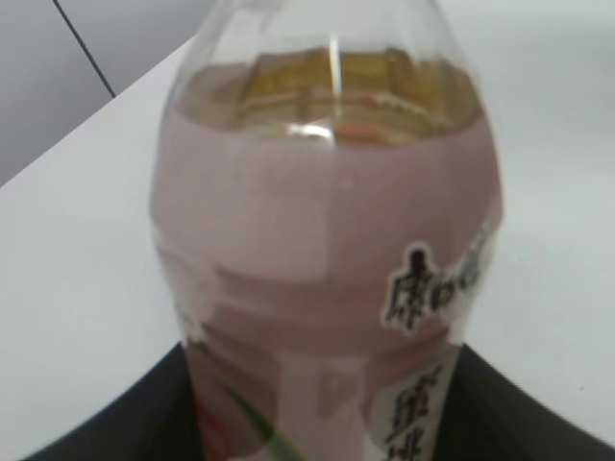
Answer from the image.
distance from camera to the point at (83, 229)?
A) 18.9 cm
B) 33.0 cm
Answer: B)
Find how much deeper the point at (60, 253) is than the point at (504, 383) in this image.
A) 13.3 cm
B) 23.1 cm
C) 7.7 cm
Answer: B)
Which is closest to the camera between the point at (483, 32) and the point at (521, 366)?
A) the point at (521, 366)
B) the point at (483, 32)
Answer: A)
